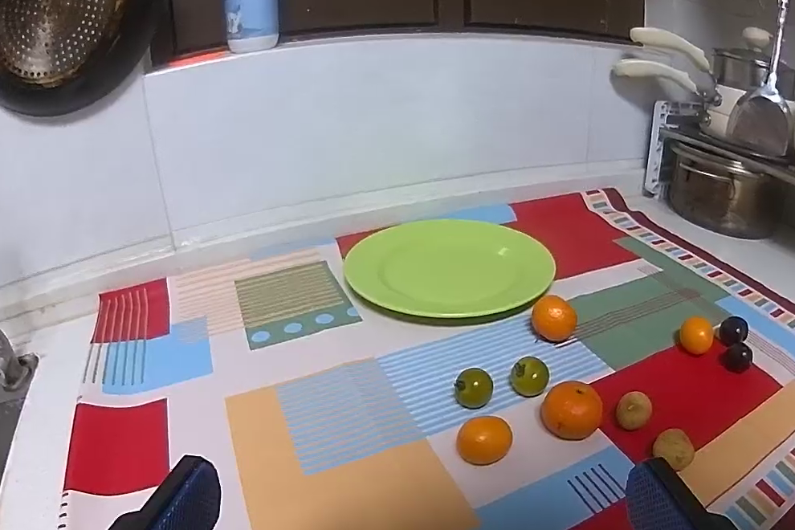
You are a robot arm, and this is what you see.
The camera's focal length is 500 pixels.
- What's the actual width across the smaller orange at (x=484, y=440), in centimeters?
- ~3.5 cm
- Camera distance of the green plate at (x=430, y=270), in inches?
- ~20.3 in
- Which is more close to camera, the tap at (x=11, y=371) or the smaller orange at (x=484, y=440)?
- the smaller orange
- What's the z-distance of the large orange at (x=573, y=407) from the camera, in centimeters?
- ~30.6 cm
